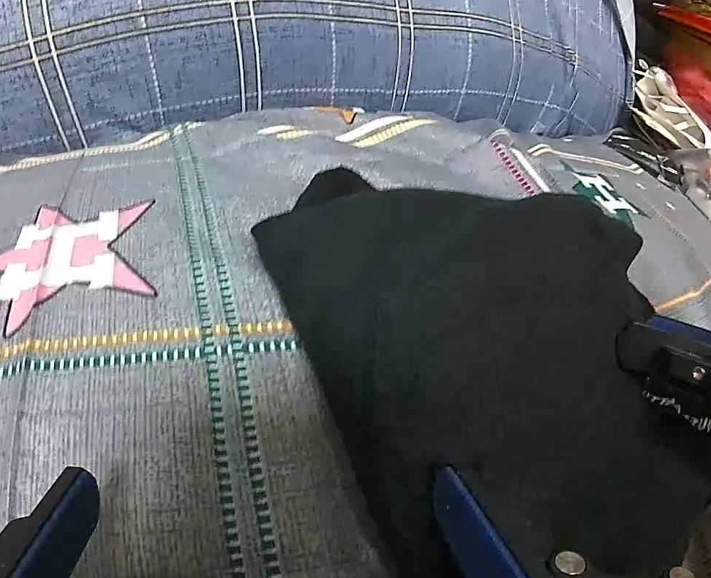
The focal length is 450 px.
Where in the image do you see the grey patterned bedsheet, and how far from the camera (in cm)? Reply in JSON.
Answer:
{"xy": [66, 414], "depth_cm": 12.2}

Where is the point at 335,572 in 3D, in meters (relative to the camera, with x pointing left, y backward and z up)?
(0.003, -0.109, -0.079)

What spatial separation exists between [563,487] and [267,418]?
0.097 metres

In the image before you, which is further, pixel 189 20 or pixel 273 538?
pixel 189 20

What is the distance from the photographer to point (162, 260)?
0.605 ft

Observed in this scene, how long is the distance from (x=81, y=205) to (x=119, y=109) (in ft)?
0.445

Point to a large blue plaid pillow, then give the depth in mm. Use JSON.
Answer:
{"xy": [140, 12], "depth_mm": 262}

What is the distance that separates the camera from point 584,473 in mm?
118

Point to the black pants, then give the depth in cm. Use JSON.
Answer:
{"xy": [469, 341], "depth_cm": 14.0}

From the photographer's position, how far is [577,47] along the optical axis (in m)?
0.497

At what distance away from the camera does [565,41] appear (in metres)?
0.482

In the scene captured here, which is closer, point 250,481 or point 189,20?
point 250,481

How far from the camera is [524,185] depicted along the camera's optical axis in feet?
0.977

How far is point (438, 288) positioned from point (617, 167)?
18.03 inches

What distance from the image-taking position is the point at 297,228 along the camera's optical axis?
0.181m

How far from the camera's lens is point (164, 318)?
161 millimetres

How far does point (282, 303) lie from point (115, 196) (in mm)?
123

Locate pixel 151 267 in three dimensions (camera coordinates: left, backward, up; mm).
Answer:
(87, -180, 11)

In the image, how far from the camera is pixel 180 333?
158 millimetres

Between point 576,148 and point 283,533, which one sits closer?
point 283,533
